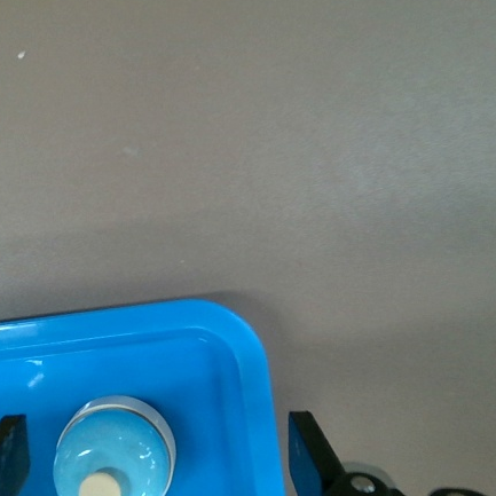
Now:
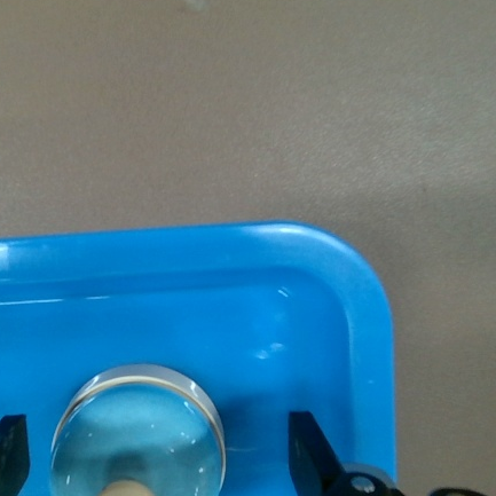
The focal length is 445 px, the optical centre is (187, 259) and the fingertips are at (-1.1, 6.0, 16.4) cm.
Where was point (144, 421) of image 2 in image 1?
[114, 434]
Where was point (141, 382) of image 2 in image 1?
[114, 408]
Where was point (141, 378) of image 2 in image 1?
[114, 406]
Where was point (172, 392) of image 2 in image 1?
[133, 414]
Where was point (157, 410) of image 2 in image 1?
[122, 427]
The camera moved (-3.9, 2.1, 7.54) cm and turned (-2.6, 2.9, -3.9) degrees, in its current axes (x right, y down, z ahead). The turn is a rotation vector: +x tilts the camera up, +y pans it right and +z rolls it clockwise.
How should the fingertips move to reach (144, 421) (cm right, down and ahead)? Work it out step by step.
In image 1: (114, 434)
Lens distortion: small
With the camera's turn undone = (114, 434) rotated by (2.6, -2.9, 3.9) degrees = (81, 407)
Shift in x = 81 - 144 = -63 px
Pixels from centre = 81 - 187 = -106 px
Depth = (focal length * move right - pixels from centre * move ahead) / shift = (445 * (-3.9) - (-106) * 7.54) / (-63) = (-1735.5 - (-799.24)) / (-63) = -936.26 / (-63) = 14.9 cm
Right of the camera = (x - centre x) * depth / focal length = (144 - 187) * 14.9 / 445 = -1.4 cm
Down from the camera = (y - centre y) * depth / focal length = (421 - 259) * 14.9 / 445 = 5.4 cm
Offset = (right, down, depth) - fingertips = (-1.4, 5.4, 14.9) - (-1.1, 6.0, 16.4) = (-0.3, -0.6, -1.5) cm
Between the fingers? yes
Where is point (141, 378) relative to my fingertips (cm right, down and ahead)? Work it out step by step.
In image 1: (114, 406)
Lens distortion: small
With the camera's turn undone = (114, 406) rotated by (2.6, -2.9, 3.9) degrees = (83, 379)
Shift in x = 83 - 141 = -58 px
Pixels from centre = 83 - 187 = -104 px
Depth = (focal length * move right - pixels from centre * move ahead) / shift = (445 * (-3.9) - (-104) * 7.54) / (-58) = (-1735.5 - (-784.16)) / (-58) = -951.34 / (-58) = 16.4 cm
Right of the camera = (x - centre x) * depth / focal length = (141 - 187) * 16.4 / 445 = -1.7 cm
Down from the camera = (y - centre y) * depth / focal length = (378 - 259) * 16.4 / 445 = 4.4 cm
Offset = (right, down, depth) - fingertips = (-1.7, 4.4, 16.4) - (-1.1, 6.0, 16.4) = (-0.6, -1.6, 0.0) cm
Between the fingers? maybe
